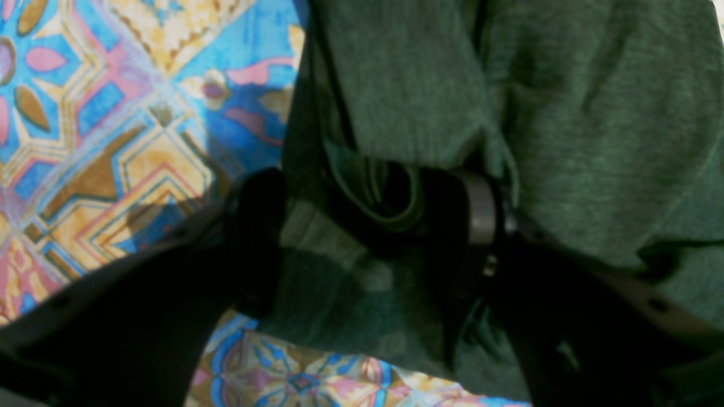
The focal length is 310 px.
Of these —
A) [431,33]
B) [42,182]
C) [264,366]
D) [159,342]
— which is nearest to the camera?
[159,342]

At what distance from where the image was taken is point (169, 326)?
0.225ft

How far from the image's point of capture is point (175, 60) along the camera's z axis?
0.333ft

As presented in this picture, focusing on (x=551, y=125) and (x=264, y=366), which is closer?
(x=551, y=125)

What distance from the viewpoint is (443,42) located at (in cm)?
8.9

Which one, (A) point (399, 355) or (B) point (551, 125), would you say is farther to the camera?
(A) point (399, 355)

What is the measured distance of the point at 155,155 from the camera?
112 millimetres

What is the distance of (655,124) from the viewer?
9.9 cm

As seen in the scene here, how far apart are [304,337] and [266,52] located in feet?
0.332

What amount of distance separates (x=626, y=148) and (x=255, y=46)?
12.8 cm

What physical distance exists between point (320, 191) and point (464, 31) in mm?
65

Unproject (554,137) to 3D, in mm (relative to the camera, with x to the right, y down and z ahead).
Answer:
(59, -22, 97)

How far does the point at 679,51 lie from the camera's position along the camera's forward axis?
93 millimetres

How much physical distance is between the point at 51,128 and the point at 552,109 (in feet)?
0.555

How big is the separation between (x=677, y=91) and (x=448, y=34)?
0.077 m

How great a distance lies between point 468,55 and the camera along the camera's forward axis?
0.298 feet

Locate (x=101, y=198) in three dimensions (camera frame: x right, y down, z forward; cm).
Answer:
(-10.1, -0.3, 11.6)

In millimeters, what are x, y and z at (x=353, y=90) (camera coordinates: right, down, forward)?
(-4, -34, 90)

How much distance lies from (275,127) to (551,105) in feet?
0.299

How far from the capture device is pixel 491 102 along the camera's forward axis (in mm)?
96

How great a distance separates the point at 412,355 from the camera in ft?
0.384

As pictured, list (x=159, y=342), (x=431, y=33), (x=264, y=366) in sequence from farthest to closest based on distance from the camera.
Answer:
(x=264, y=366), (x=431, y=33), (x=159, y=342)
